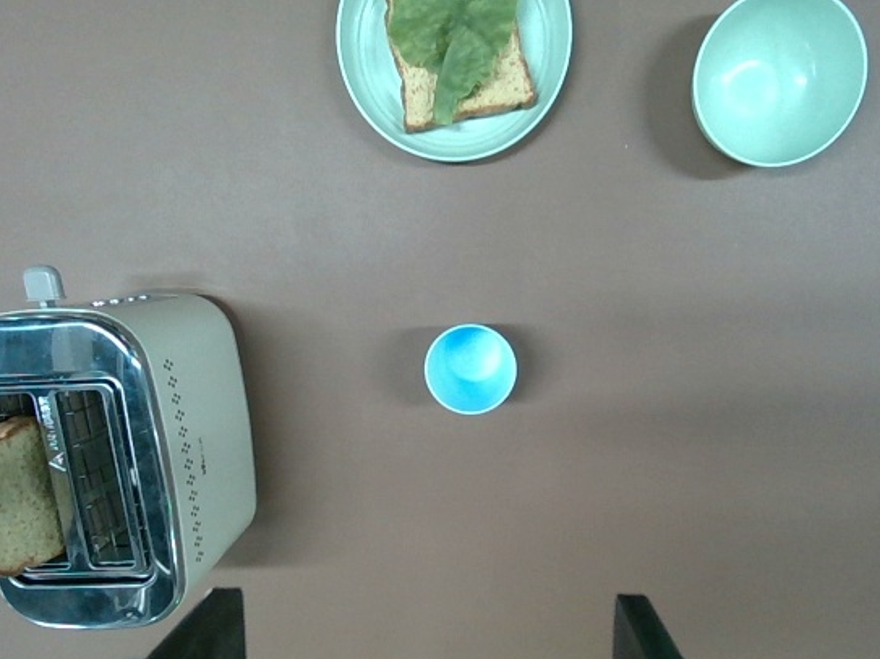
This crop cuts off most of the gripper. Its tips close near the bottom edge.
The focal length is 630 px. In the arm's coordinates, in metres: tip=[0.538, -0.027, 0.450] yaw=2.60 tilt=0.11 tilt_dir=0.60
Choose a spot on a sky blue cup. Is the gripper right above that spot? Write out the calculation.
Sky blue cup: at (470, 368)
Going straight down, the gripper lands at: (480, 369)
Error right in the image ≈ -0.009 m
Error up in the image ≈ 0.002 m
Image right, in the arm's axes = (cos(yaw), sin(yaw)) = (cos(2.60), sin(2.60)) = (-0.857, 0.516)
Image up, in the arm's axes = (-sin(yaw), cos(yaw)) = (-0.516, -0.857)
Move = error right × image right + error up × image up = -0.009 × (-0.857, 0.516) + 0.002 × (-0.516, -0.857) = (0.007, -0.006) m
New position = tip + move = (0.538, -0.027) + (0.007, -0.006) = (0.545, -0.033) m
Length of the move = √(0.007² + (-0.006)²) = 0.009 m
Lined up (within 0.02 m)? 0.009 < 0.02, so yes
